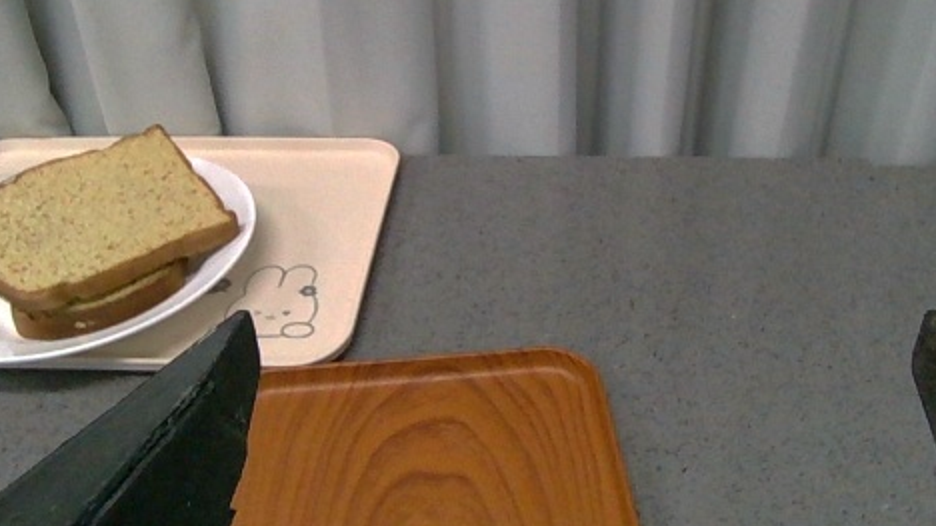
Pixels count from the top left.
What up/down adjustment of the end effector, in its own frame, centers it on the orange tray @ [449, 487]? 28.2 cm down.
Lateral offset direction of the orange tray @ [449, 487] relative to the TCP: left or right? Left.
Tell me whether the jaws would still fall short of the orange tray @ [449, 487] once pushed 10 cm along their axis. Yes.
